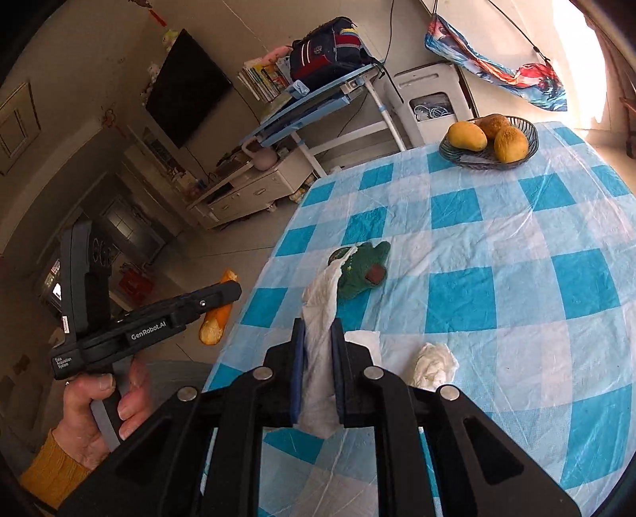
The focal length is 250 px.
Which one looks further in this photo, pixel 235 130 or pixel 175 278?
pixel 175 278

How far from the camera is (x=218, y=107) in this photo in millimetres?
1579

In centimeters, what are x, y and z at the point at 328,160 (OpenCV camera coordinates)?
(7.6, -77.8, 166.6)

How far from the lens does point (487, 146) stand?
238 mm

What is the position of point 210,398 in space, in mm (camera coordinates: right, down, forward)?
(-37, 45, 70)

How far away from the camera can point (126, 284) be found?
2.697 metres

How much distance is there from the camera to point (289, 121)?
104.7 cm

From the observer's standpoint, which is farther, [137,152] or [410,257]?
[137,152]

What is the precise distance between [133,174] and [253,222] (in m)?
3.366

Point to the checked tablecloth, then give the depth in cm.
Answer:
(517,247), 15.1 cm

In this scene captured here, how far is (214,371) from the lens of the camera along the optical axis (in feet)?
0.842

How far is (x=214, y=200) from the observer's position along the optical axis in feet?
6.818

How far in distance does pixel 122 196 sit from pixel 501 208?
18.800ft

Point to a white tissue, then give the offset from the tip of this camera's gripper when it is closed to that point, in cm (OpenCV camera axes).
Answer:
[318, 350], offset (-0.1, 0.2, -2.0)

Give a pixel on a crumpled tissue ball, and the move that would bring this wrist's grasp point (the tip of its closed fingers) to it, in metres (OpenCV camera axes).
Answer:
(433, 364), offset (0.068, 0.022, -0.002)

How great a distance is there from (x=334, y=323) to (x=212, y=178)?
2.794 meters

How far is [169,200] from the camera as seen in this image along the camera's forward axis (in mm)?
3448

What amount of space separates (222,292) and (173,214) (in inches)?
176.12

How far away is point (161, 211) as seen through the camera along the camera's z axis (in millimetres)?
3810

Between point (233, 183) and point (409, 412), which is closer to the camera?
point (409, 412)

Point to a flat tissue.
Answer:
(364, 338)
